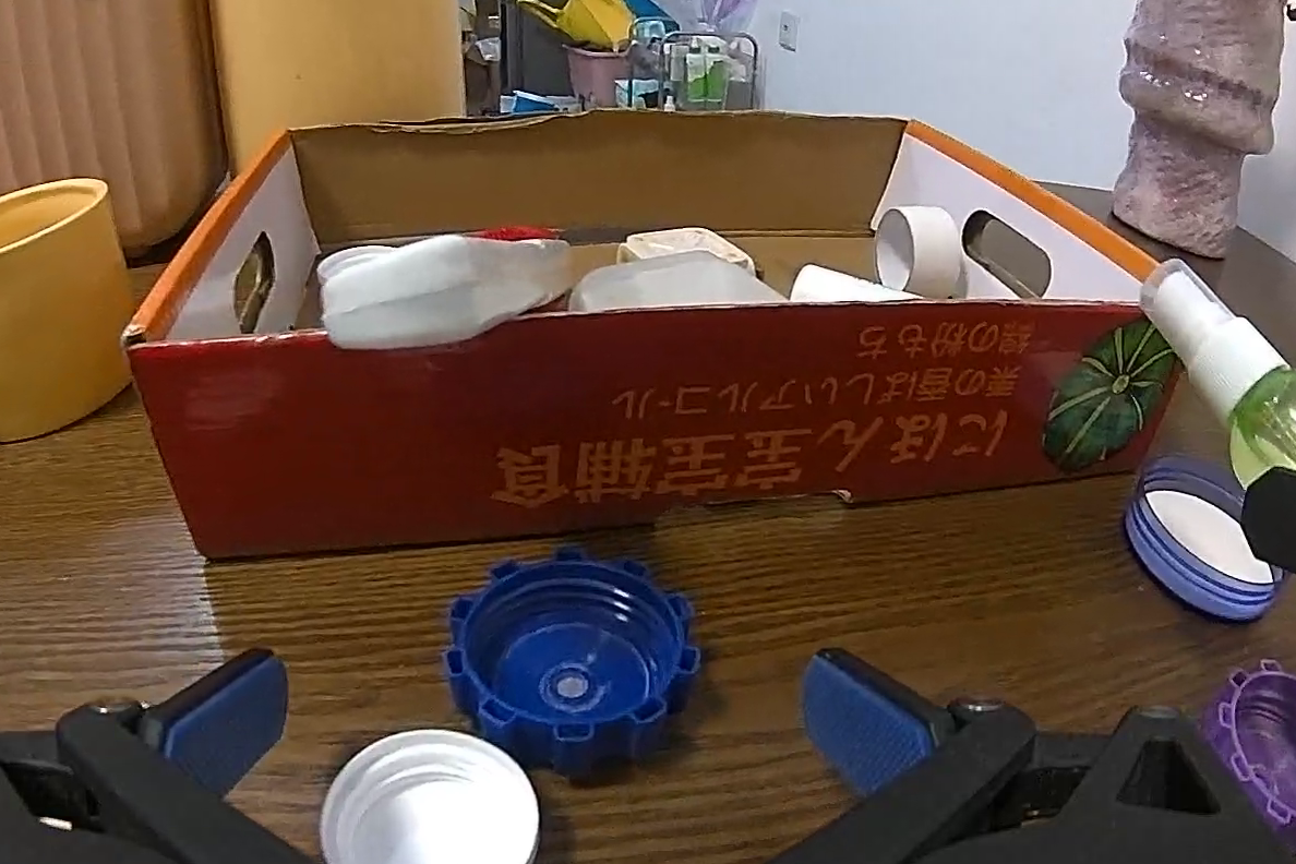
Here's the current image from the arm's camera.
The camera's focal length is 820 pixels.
If a waterline drawn on the image rose steadily from its bottom edge, which of the blue toothed cap near (572, 660) or the white bottle cap near (1226, 355) would it reach last? Format: JSON
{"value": "the white bottle cap"}

Which side of the white bottle cap near (1226, 355) would you tap to send it toward the middle of the picture, left or right? Format: JSON
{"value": "right"}

Tearing strips off a print of this image starting at its top, which of the white bottle cap near (1226, 355) or the blue toothed cap near (572, 660) is torn away first? Format: JSON
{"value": "the white bottle cap"}

If a cover slid in from the right edge of the image, would the white bottle cap near (1226, 355) be hidden before or after the blue toothed cap near (572, 660)? Format: JSON
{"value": "before"}

